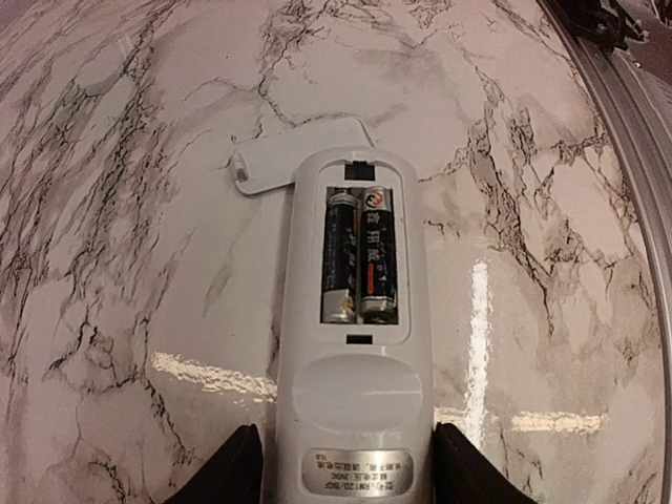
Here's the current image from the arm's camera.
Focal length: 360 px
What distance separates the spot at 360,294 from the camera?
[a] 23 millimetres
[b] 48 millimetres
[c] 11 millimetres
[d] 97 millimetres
d
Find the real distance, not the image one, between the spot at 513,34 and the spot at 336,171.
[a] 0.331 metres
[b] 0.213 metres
b
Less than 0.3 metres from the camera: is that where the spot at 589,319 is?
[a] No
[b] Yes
b
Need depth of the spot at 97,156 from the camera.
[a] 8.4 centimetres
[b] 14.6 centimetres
b
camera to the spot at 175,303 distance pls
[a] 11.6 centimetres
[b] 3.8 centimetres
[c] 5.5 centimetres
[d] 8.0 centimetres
a
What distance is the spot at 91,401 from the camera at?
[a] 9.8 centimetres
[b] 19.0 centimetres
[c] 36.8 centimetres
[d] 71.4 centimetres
a
